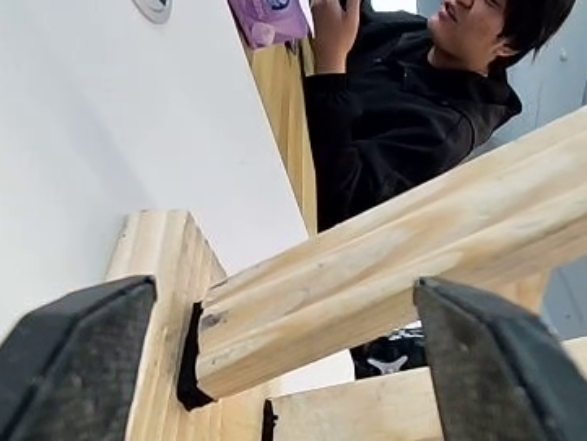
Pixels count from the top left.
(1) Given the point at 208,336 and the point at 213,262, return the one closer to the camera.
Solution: point at 208,336
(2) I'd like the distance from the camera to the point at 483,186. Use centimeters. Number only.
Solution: 16.0
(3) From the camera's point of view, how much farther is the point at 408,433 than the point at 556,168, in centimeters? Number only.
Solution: 6.6
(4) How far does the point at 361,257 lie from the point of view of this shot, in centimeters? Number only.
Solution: 16.5
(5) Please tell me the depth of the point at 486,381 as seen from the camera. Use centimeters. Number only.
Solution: 7.0
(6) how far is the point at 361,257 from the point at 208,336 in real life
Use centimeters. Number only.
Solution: 6.1
